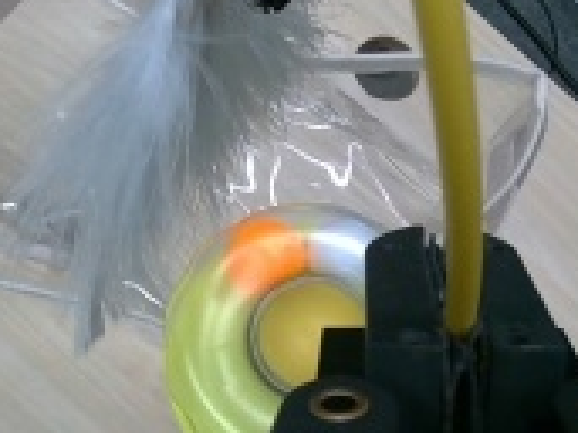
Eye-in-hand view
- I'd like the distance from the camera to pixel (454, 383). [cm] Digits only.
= 8.4
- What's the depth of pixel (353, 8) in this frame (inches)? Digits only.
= 21.2
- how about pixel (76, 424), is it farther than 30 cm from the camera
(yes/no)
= yes
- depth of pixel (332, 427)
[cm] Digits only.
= 7.0
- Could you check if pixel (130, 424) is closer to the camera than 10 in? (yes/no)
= no
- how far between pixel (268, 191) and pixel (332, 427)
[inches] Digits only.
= 17.1
